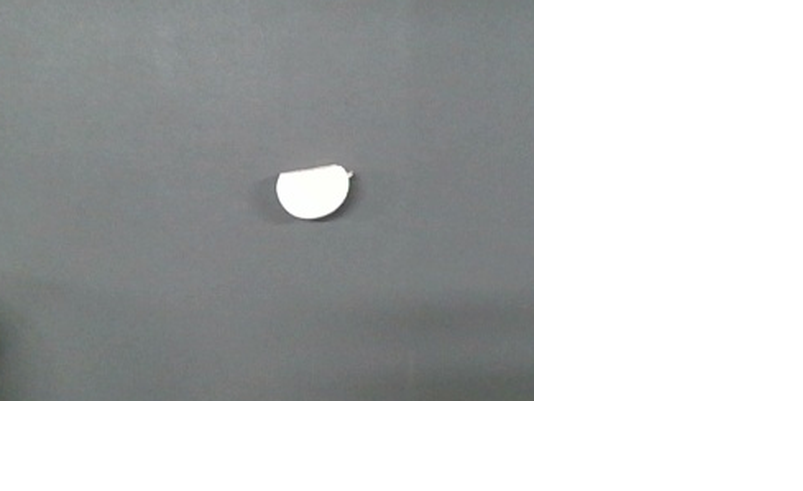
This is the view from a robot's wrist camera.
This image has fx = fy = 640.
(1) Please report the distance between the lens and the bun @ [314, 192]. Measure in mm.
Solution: approx. 551 mm
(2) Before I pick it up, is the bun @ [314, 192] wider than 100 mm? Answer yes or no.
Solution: no
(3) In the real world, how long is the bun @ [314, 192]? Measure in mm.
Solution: approx. 63 mm
